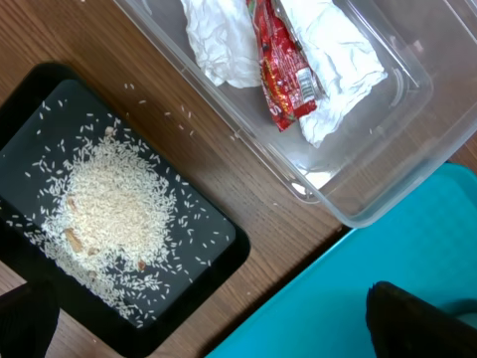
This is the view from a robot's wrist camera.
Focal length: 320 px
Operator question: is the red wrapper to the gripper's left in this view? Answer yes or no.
No
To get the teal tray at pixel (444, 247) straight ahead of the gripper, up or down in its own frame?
Down
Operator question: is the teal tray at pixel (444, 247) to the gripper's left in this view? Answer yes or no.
No
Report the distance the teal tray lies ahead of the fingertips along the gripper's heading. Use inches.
Approximately 9.4 in
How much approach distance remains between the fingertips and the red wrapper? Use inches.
Approximately 10.1 in
